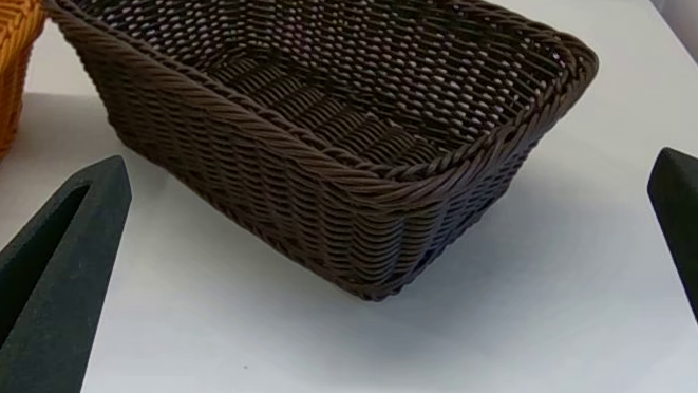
(1) The dark brown basket at pixel (x=325, y=103) closer than the surface at (x=497, y=234)?
Solution: nope
(2) Ranking the surface at (x=155, y=387) and the surface at (x=425, y=39) by distance from the camera, which comes out farther?
Solution: surface at (x=425, y=39)
(3) I need to know which is nearer the camera, the surface at (x=586, y=189) or the surface at (x=274, y=242).
Solution: surface at (x=274, y=242)
(4) What's the camera's distance to the surface at (x=560, y=133)? Measure in cm. Just the number.
Solution: 49.0
(5) Does the surface at (x=652, y=334) sit beyond the 60 centimetres mark from the camera?
Solution: nope
(6) Compute the norm of the vector from the dark brown basket at pixel (x=325, y=103) to the surface at (x=497, y=234). Measure in cm. Just the number.
Solution: 17.1
(7) how far is it the surface at (x=560, y=133) to the surface at (x=274, y=242)
Measure in cm. Just the number.
Solution: 23.2
